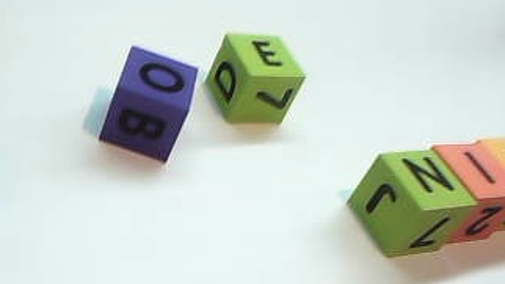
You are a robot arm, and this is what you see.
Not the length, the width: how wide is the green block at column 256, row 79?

0.069 m.

